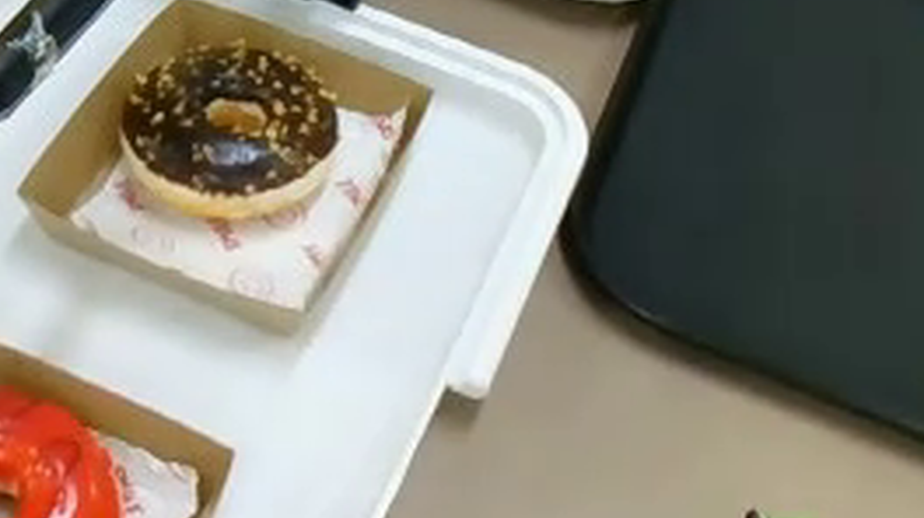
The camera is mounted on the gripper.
If only the right half of the picture were blacked out, would the black tray at (827, 194) be mostly blacked out too?
Yes
Which half of the photo would you search to find the black tray at (827, 194), left or right?
Right
